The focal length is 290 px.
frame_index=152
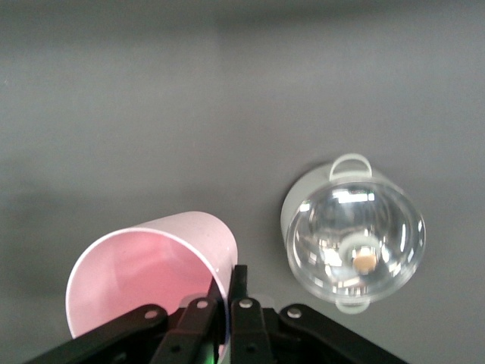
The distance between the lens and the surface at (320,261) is 59.0 cm.
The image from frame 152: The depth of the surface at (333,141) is 60.0 cm.
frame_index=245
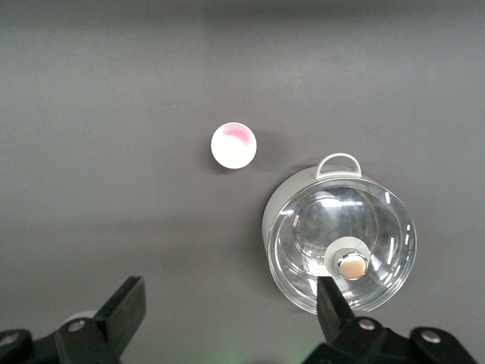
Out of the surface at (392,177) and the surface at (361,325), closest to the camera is the surface at (361,325).
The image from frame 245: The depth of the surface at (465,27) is 53.1 cm.
